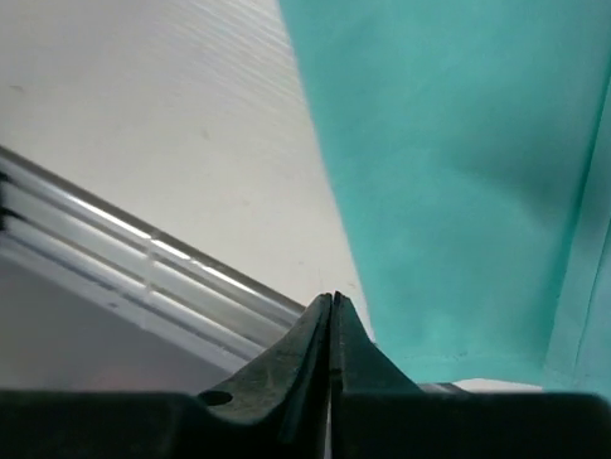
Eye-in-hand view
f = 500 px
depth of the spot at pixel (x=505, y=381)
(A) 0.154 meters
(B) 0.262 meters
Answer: B
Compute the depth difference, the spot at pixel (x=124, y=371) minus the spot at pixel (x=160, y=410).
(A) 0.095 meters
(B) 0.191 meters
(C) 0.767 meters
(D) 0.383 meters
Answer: D
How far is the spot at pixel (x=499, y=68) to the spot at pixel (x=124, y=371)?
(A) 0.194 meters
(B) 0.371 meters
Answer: B
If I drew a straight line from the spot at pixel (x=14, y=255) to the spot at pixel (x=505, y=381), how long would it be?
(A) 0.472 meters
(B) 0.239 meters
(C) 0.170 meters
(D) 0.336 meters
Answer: D
